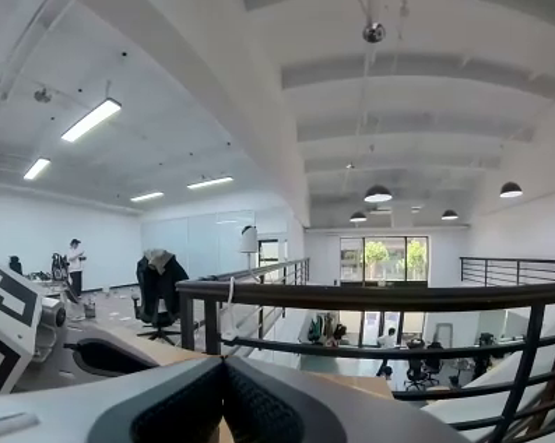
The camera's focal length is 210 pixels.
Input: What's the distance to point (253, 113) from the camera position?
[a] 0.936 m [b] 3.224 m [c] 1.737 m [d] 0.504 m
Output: c
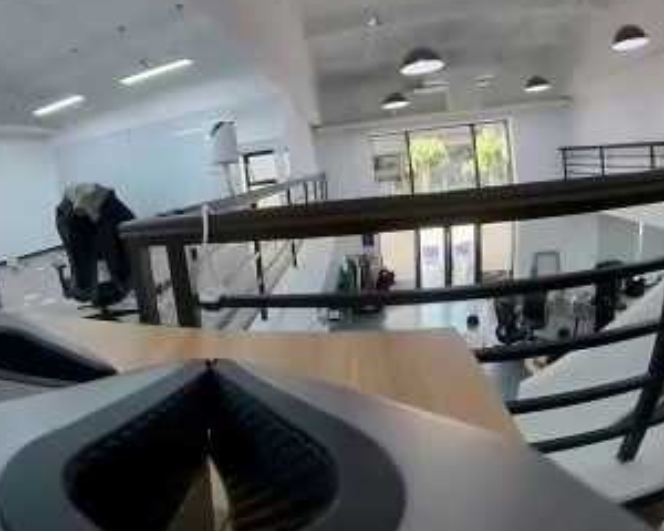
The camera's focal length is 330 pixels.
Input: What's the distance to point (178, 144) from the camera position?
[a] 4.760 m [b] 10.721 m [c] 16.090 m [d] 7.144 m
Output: a
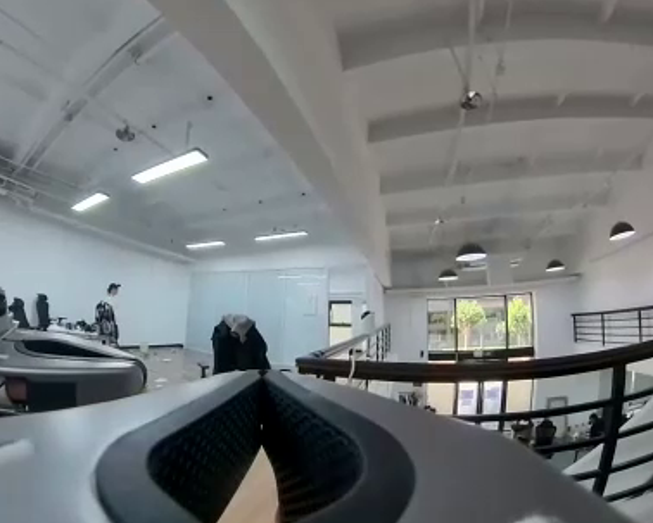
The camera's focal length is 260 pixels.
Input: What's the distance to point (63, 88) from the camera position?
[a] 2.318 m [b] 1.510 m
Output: b
